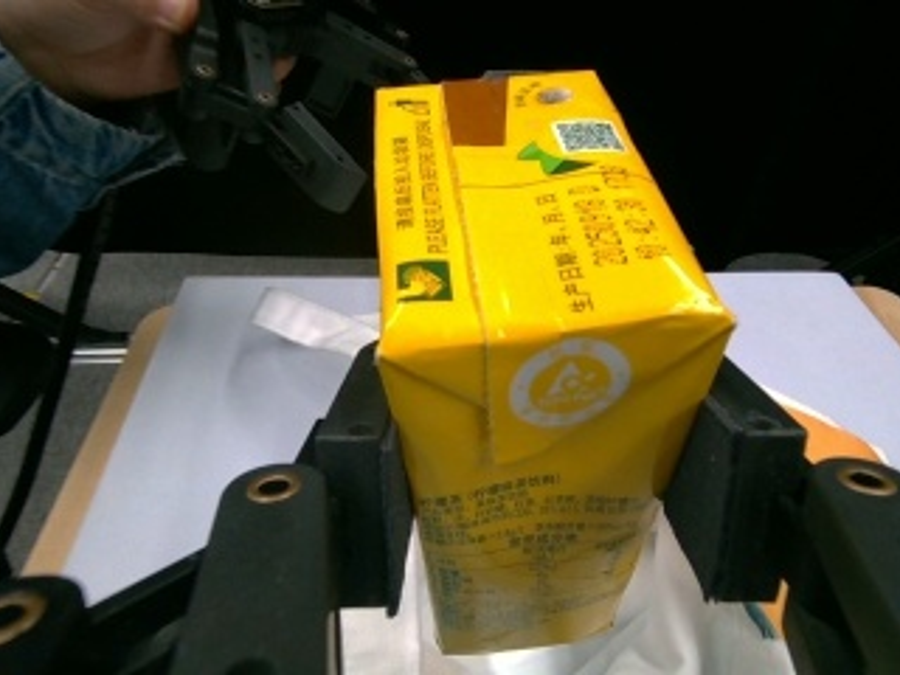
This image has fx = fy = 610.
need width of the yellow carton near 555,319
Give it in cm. About 4.0 centimetres.
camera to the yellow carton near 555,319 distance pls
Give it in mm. About 66 millimetres.
